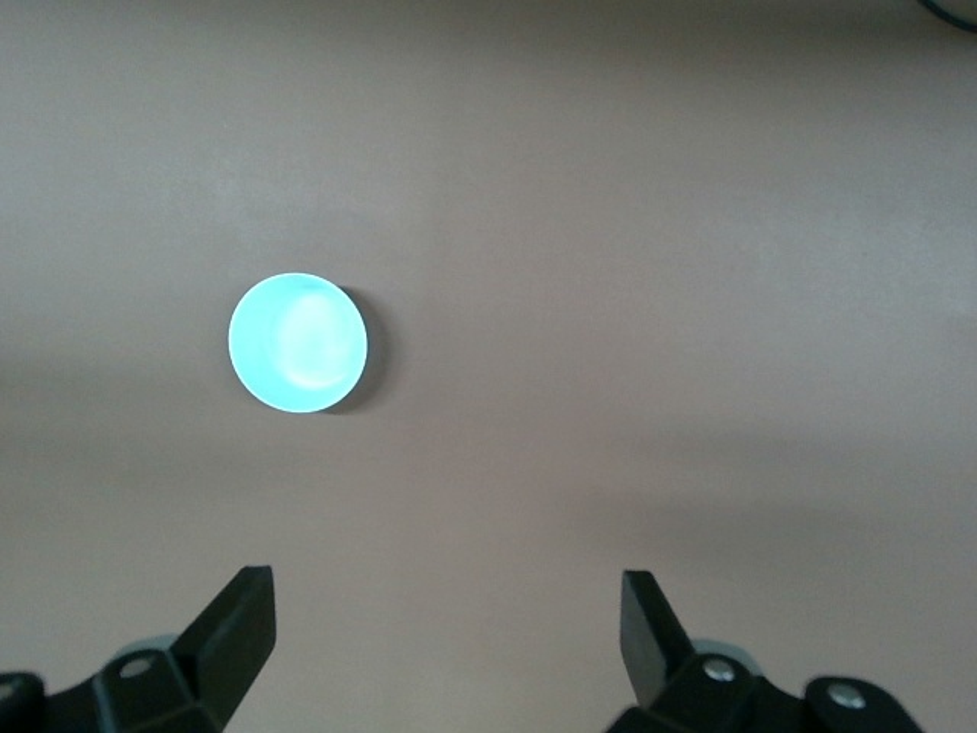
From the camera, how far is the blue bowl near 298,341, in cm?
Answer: 53.8 cm
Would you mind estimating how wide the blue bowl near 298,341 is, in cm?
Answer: 11.8 cm
